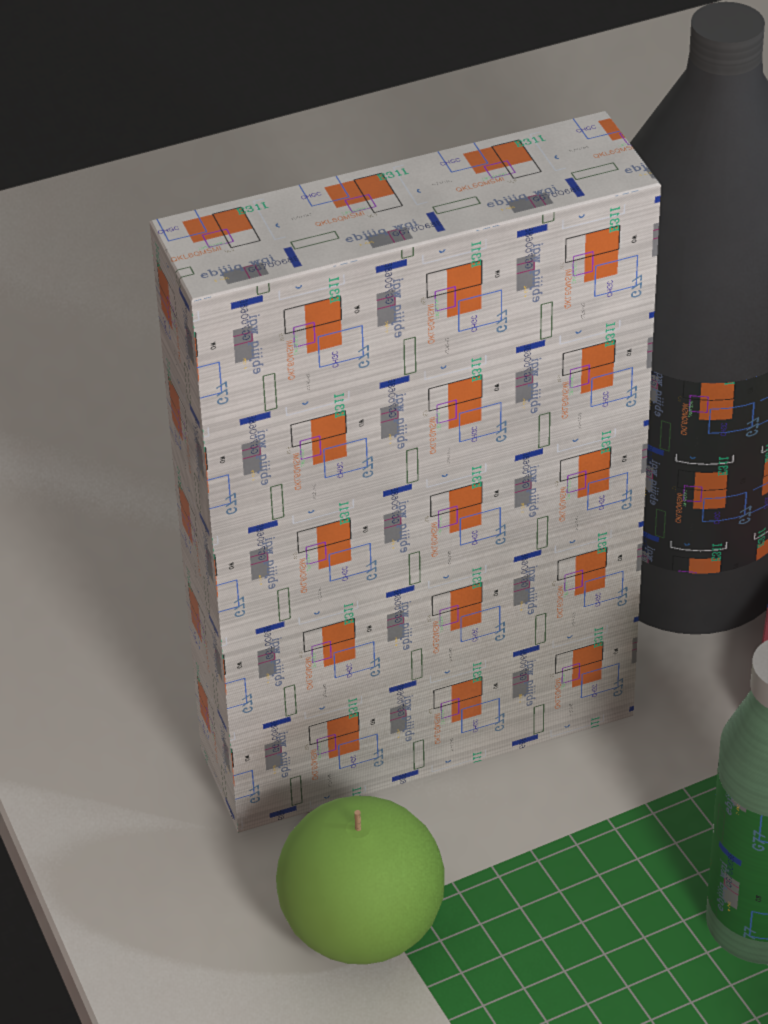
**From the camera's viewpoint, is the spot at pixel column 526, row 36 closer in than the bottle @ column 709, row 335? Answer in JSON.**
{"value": false}

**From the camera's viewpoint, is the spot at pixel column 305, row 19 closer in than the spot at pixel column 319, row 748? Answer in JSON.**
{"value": false}

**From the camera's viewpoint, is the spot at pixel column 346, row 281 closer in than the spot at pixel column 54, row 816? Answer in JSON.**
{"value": true}

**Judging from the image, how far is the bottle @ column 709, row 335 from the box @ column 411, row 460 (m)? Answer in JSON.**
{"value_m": 0.16}

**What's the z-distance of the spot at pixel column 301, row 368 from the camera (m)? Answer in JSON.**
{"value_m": 1.12}

